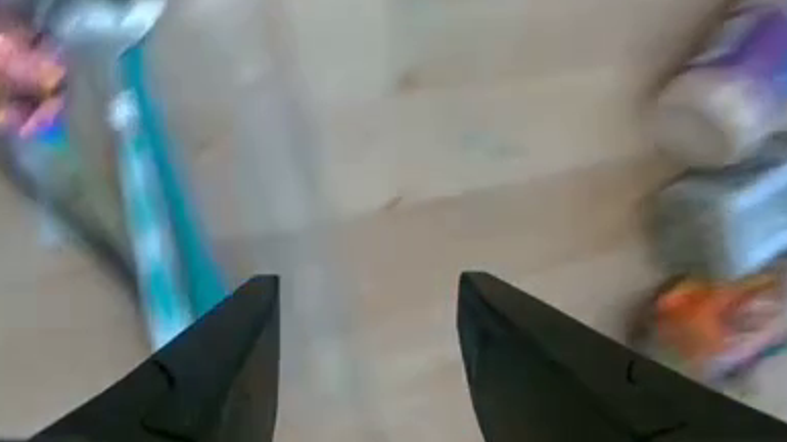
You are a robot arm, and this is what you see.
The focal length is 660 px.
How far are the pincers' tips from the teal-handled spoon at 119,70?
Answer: 0.133 m
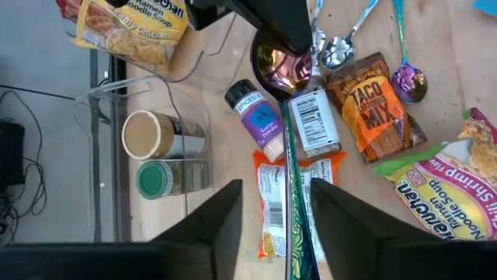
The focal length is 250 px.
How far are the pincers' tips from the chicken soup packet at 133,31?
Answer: 0.350 m
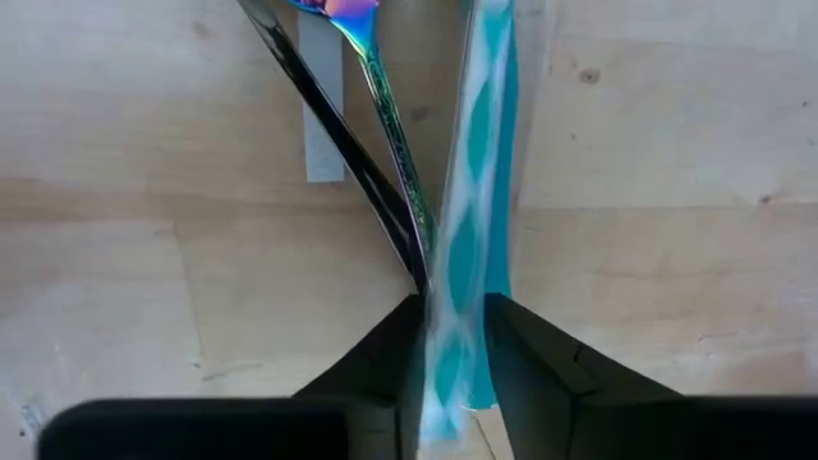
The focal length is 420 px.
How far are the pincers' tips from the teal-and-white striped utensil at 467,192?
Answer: 0.031 m
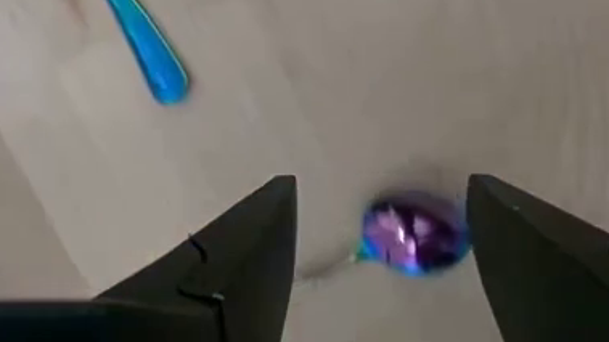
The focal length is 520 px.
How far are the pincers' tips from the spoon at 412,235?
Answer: 0.061 m
